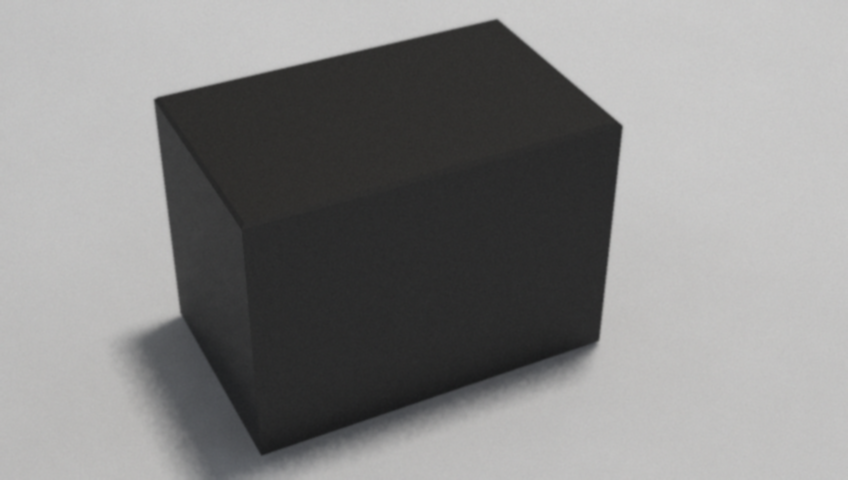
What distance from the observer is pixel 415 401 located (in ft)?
0.919

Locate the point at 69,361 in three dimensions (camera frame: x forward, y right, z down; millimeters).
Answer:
(291, -75, 26)

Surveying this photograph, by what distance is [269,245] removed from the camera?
24.0cm

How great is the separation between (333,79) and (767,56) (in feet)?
0.571

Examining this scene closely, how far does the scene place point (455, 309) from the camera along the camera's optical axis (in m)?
0.271

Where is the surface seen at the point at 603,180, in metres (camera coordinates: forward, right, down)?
(0.270, 0.035, -0.012)

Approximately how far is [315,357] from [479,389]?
4.2cm

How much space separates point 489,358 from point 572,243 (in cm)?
3.0

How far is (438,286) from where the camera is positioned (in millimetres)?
265

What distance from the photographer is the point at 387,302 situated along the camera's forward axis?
26.1 centimetres

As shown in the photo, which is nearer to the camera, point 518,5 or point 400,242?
point 400,242

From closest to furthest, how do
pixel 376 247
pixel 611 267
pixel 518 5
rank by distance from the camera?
pixel 376 247, pixel 611 267, pixel 518 5

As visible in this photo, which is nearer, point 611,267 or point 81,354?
point 81,354

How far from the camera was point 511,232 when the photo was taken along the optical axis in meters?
0.266

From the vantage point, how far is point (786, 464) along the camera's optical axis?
0.268m

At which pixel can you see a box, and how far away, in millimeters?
[386,225], 250 millimeters

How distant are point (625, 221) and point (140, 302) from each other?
0.384ft

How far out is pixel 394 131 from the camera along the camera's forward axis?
26.1cm
